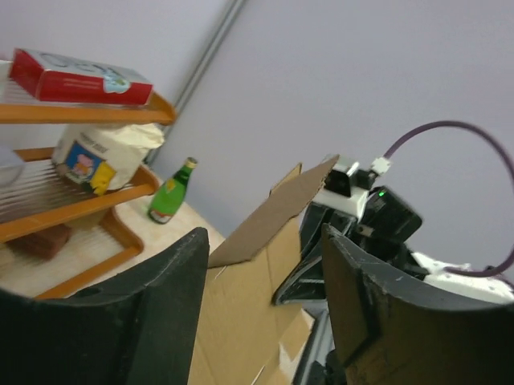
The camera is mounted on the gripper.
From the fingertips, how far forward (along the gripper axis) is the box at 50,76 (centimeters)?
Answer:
Around 24.2 cm.
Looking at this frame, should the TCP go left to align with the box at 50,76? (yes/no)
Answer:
Yes.
